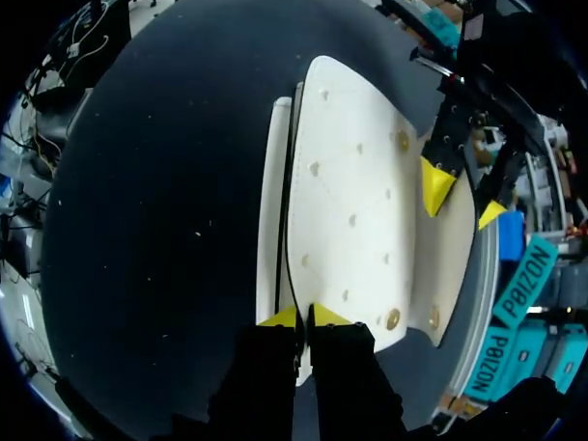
[INFO] the gold studs near x=403, y=140 depth: 164 mm
[INFO] line length the spot at pixel x=236, y=186 to the spot at pixel x=257, y=290: 71 mm
[INFO] the spot at pixel x=189, y=171 observed depth: 119 mm
[INFO] lens-to-spot at pixel x=301, y=161 distance: 111 mm
[INFO] the spot at pixel x=220, y=295 depth from viewpoint: 121 mm
[INFO] the spot at pixel x=236, y=186 depth estimate: 131 mm
[INFO] the spot at pixel x=257, y=290-the spot at pixel x=308, y=297 closer to camera: The spot at pixel x=308, y=297
[INFO] distance from camera to the spot at pixel x=210, y=156: 126 mm
